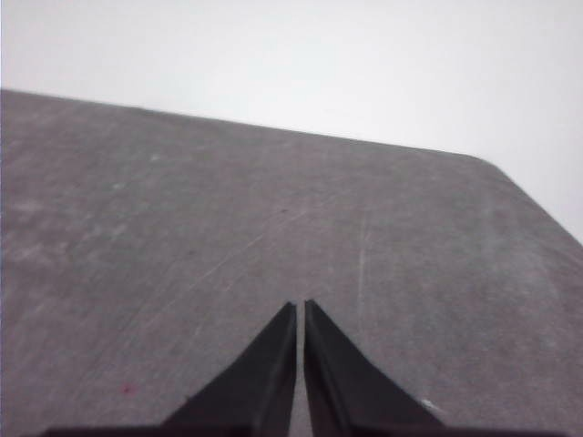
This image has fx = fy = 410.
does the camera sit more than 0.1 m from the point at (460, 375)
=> yes
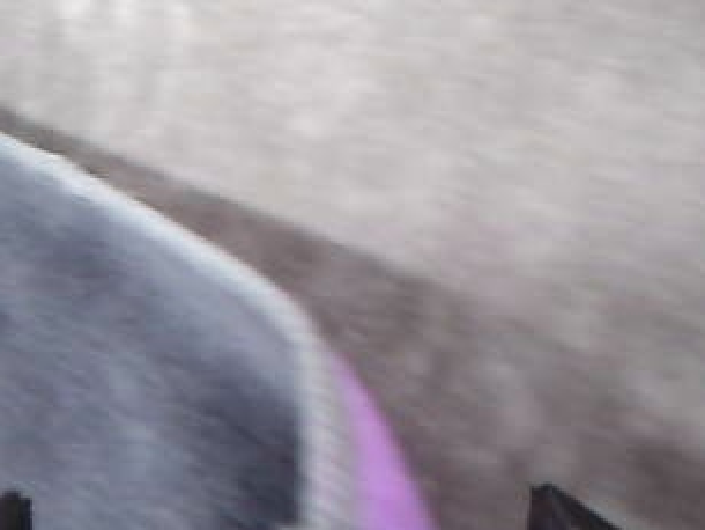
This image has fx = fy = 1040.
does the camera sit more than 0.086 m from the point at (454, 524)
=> yes
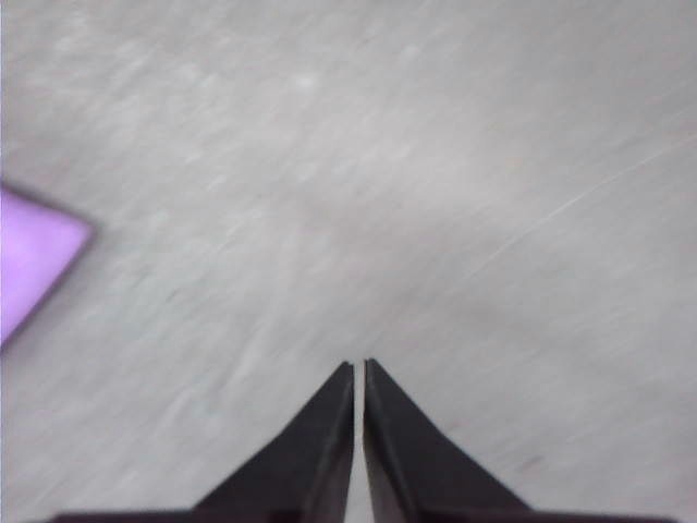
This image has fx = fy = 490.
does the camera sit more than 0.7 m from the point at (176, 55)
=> no
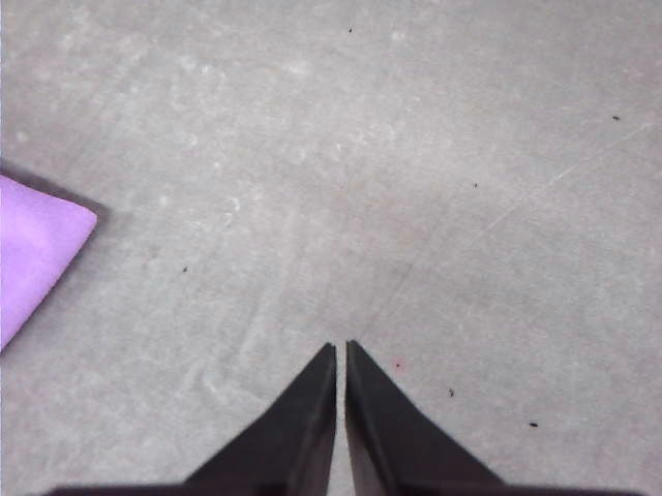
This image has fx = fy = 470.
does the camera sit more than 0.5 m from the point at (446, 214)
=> no
